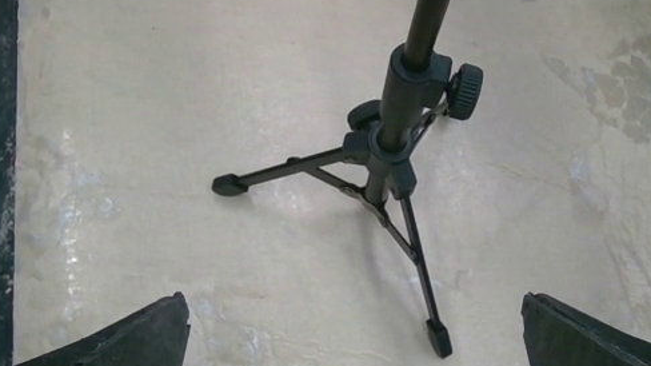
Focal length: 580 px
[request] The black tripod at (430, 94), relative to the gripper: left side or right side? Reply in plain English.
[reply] To center on the black tripod at (430, 94), the arm must translate right.
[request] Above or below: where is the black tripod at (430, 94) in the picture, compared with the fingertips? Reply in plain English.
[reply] In the picture, the black tripod at (430, 94) is above the fingertips.
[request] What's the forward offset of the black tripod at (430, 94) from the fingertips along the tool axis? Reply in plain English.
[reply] The gripper's remaining advance to be level with the black tripod at (430, 94) is 10.5 cm.
